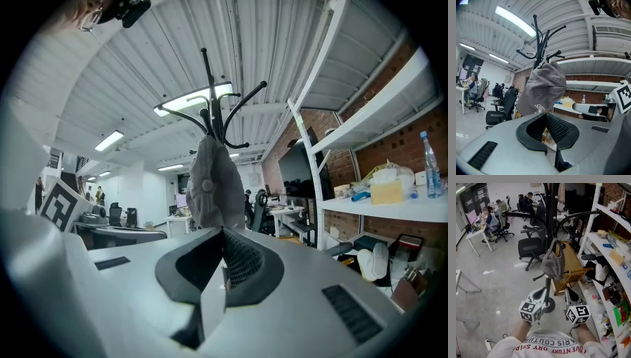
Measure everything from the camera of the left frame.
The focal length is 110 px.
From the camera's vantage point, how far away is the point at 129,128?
1.94m

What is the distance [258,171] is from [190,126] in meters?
3.83

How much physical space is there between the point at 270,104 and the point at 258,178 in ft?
11.59

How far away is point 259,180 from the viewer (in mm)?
4886

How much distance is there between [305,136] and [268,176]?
3638 mm

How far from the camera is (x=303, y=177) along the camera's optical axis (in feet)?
3.77

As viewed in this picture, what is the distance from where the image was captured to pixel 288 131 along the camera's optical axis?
80.81 inches

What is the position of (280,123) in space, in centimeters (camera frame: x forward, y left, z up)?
(205.9, -130.4, 121.5)

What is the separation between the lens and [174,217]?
2.27 meters

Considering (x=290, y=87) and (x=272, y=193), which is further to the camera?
(x=272, y=193)

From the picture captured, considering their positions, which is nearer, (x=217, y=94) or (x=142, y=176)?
(x=217, y=94)

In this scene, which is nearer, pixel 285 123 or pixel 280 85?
pixel 280 85

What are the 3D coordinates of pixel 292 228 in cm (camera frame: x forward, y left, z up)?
(222.5, -175.7, -130.1)

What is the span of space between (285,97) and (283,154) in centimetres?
139.1

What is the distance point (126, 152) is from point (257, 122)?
14.262 feet

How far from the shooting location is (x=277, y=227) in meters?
1.66

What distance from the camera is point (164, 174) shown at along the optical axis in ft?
16.03

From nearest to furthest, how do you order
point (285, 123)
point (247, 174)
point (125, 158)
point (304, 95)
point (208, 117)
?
point (208, 117), point (304, 95), point (285, 123), point (125, 158), point (247, 174)

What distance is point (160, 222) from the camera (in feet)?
13.65

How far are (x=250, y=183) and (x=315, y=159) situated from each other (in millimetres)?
4313

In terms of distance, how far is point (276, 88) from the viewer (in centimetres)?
147.0

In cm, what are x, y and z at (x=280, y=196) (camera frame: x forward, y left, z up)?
(233.6, -137.3, -48.0)

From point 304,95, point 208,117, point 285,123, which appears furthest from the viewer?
point 285,123
